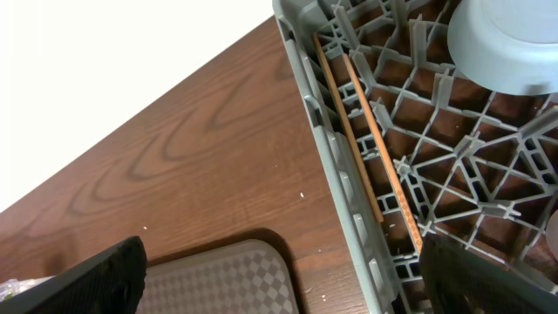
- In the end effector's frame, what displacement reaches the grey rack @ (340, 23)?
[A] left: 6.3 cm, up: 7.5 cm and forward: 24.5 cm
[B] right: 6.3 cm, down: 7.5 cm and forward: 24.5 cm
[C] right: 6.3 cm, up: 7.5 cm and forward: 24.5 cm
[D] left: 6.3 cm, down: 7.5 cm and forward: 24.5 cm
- [C]
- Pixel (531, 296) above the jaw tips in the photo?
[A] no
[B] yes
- [A]
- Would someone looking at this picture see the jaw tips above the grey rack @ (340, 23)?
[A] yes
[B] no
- [B]
